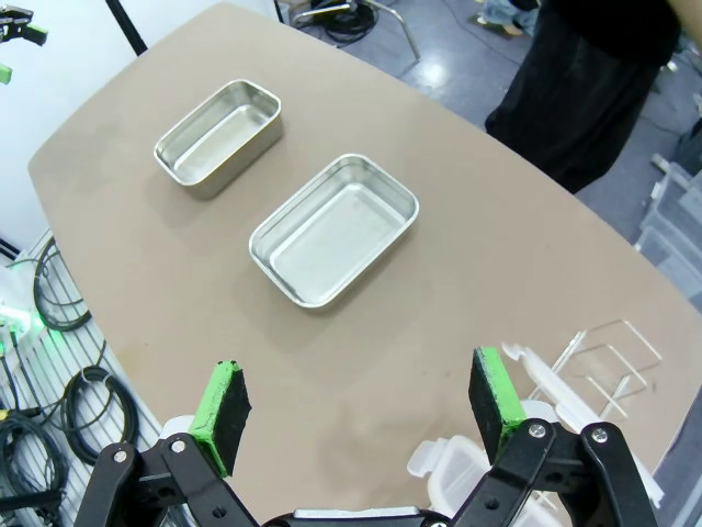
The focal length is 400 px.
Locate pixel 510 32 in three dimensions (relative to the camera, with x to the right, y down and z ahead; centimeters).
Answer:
(89.4, -134.9, 182.6)

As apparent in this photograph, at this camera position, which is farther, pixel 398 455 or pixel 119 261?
pixel 119 261

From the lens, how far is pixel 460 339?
1.459ft

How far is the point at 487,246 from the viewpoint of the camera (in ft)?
1.581

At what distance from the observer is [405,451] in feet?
1.336

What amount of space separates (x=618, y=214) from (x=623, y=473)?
69.73 inches

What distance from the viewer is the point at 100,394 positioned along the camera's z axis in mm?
600

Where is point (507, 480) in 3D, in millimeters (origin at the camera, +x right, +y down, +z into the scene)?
(33, 44, 73)

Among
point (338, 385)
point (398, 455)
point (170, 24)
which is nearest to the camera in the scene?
point (398, 455)

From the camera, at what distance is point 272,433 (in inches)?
16.83

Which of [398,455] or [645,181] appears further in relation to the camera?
[645,181]

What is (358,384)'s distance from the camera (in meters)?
0.438

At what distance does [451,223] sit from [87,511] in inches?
19.20

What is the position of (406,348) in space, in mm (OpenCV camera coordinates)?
(63, 86, 448)

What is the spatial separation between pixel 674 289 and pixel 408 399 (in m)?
0.407

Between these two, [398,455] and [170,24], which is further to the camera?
[170,24]

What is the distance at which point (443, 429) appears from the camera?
0.411 meters

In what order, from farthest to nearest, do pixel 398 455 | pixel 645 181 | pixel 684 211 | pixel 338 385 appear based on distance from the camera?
pixel 645 181
pixel 684 211
pixel 338 385
pixel 398 455

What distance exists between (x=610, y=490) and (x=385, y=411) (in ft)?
1.237

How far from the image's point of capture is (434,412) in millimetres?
419

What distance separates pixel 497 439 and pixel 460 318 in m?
0.368

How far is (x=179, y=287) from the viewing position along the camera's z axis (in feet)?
1.653

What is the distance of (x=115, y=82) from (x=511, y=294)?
87.2cm
